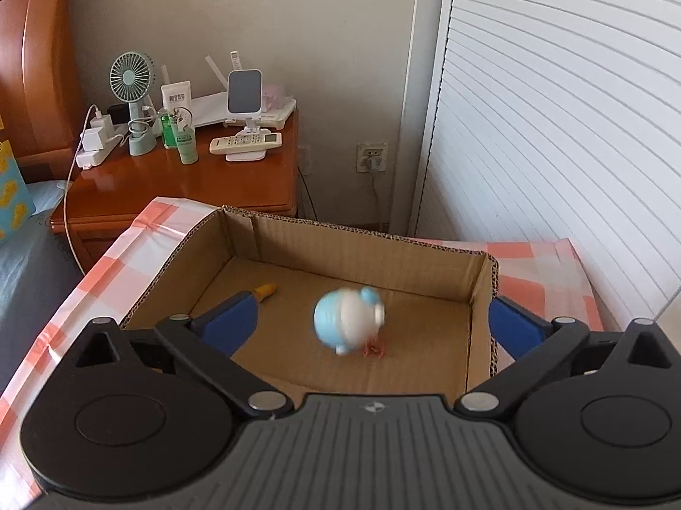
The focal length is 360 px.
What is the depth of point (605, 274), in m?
0.34
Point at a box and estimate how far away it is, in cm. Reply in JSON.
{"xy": [436, 292], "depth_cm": 31.4}
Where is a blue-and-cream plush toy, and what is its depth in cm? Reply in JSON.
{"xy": [347, 317], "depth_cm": 25.1}
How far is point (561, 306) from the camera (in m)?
0.33
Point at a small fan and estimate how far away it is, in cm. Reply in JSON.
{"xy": [133, 77], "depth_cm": 55.1}
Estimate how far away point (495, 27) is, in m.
0.54
